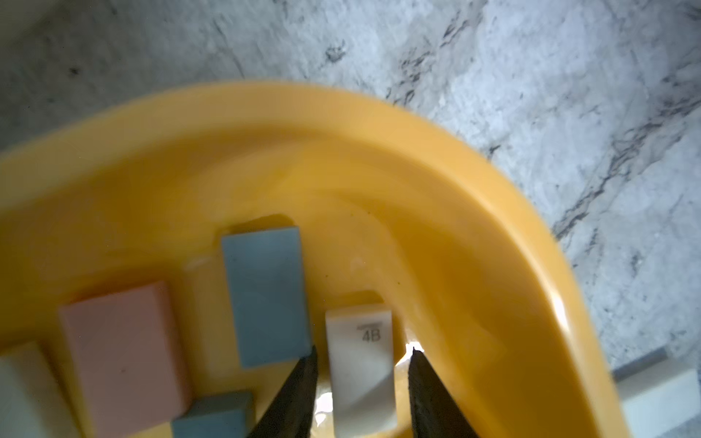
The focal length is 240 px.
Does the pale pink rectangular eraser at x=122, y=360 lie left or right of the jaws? left
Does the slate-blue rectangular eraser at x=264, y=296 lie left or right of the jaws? left
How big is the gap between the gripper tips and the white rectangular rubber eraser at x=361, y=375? 0.014 m
